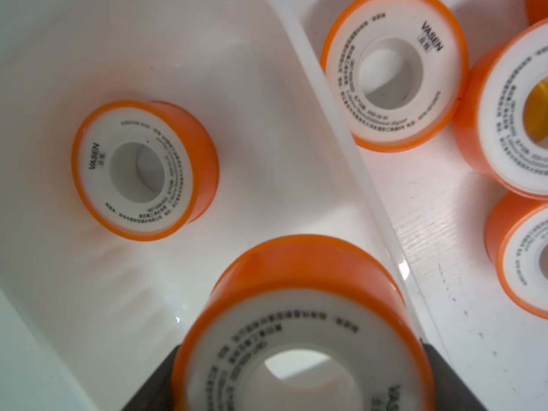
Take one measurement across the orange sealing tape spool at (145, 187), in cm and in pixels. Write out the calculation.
True span ≈ 6.8 cm
Edges: (145, 102), (145, 240)
Span in pixels = 240 - 102 = 138 px
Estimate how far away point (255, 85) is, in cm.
16.4
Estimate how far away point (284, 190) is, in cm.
17.6
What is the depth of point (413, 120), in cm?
14.6
